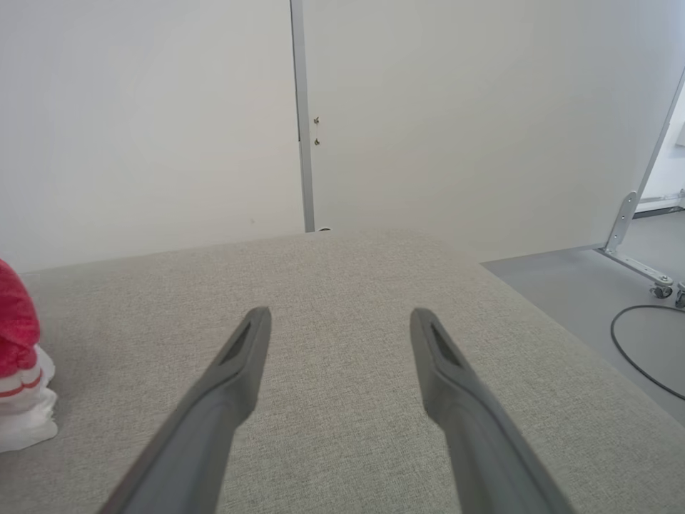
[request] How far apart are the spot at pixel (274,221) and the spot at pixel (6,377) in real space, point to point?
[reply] Around 19.9 inches, point to point.
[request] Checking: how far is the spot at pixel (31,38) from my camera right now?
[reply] Looks like 17.3 inches.
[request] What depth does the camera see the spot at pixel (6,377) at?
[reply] The camera is 7.3 inches from the spot at pixel (6,377).
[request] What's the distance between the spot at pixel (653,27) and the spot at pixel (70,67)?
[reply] Around 43.8 inches, point to point.
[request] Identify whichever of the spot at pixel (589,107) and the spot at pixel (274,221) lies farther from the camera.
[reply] The spot at pixel (589,107) is farther.
